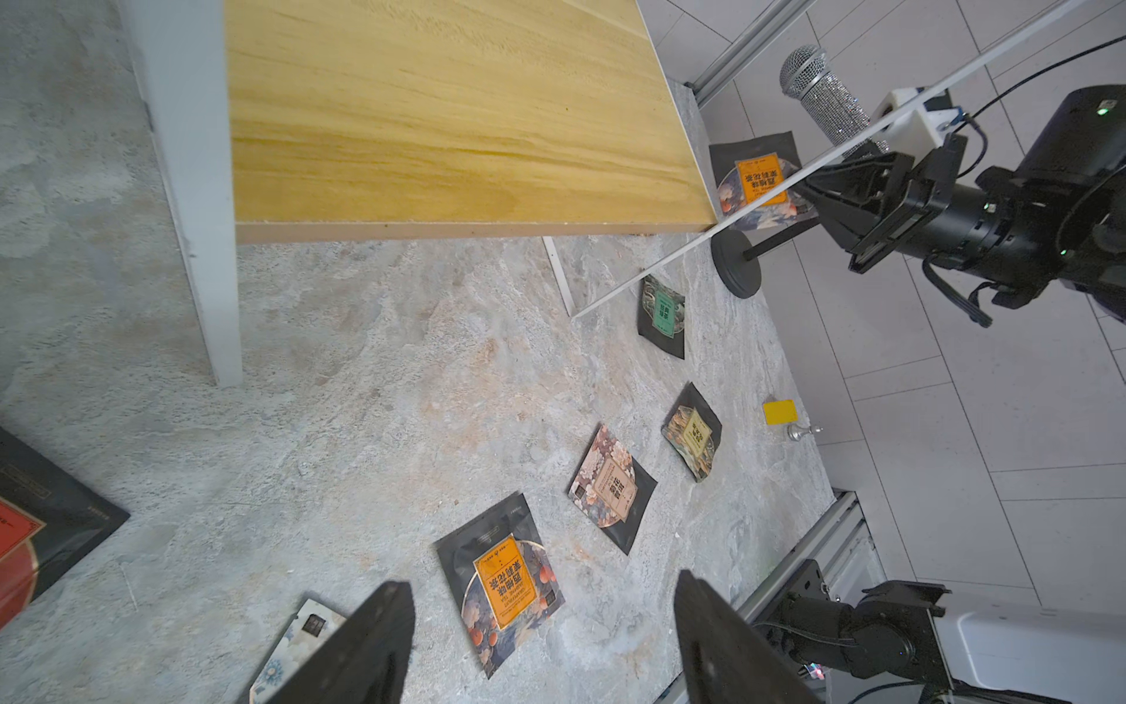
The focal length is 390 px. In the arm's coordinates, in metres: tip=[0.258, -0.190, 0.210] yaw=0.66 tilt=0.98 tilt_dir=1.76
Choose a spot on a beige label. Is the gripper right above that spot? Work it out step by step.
Beige label: pixel (616, 487)
Spot straight below the gripper: (369, 554)
Error right in the image ~ 0.210 m
Error up in the image ~ 0.047 m
Image right, in the arm's axes = (cos(yaw), sin(yaw)) = (cos(0.66), sin(0.66)) = (0.790, 0.613)
Image up, in the arm's axes = (-sin(yaw), cos(yaw)) = (-0.613, 0.790)
Move = error right * image right + error up * image up = 0.210 * (0.790, 0.613) + 0.047 * (-0.613, 0.790) = (0.137, 0.166) m
Goal = tip + move = (0.258, -0.190) + (0.137, 0.166) = (0.395, -0.024) m
Length of the move = sqrt(0.137**2 + 0.166**2) = 0.215 m
Lined up (within 0.02 m)? 0.215 >= 0.02, so no
